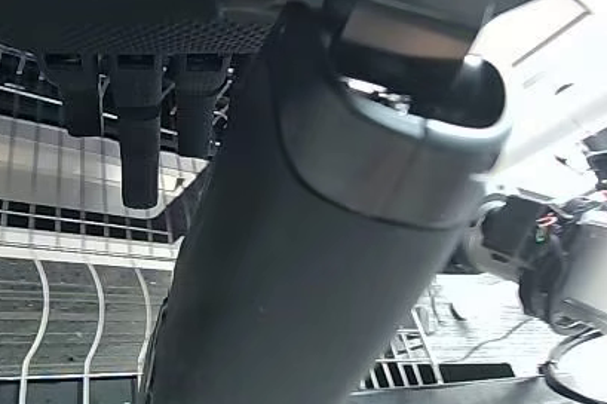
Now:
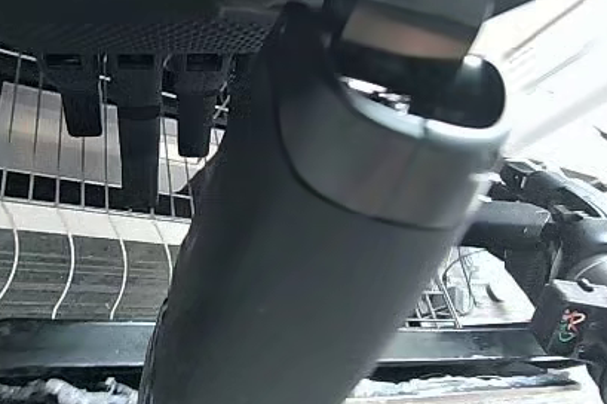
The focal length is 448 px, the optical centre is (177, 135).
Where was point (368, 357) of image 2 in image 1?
on the gripper
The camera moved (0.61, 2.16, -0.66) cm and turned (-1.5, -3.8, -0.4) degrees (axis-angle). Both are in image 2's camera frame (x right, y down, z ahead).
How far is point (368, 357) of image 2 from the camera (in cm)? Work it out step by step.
Same point in image 1: it moves with the camera, so can't triangulate
Depth: about 7.3 cm
